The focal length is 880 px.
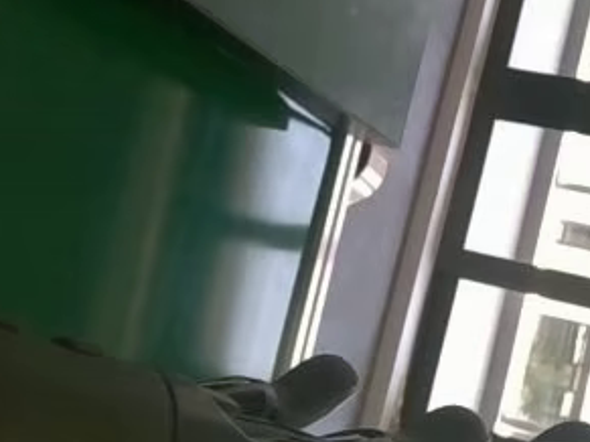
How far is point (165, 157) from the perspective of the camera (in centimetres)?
52.0

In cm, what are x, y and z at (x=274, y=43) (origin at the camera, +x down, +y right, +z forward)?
(-10.3, -1.0, 51.6)

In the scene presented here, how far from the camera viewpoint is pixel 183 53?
19.94 inches

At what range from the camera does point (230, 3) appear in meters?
0.472

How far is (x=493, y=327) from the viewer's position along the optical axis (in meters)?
2.392

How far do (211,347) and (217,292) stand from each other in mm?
41

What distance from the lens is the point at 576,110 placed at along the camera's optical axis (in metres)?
2.387

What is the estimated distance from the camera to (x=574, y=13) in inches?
97.13

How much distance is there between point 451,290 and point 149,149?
2.031 meters

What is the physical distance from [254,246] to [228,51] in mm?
156

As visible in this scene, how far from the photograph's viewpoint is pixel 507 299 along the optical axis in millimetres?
2389

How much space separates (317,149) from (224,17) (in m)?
0.213

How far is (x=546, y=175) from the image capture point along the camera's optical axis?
7.876 feet

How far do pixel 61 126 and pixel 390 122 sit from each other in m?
0.309

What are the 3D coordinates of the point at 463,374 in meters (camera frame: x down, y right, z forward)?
(0.427, 0.473, 2.405)

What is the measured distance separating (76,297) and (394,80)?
307 millimetres

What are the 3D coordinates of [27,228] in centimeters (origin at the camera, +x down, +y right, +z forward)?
(0.3, -12.4, 44.5)

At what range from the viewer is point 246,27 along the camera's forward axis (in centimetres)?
48.9
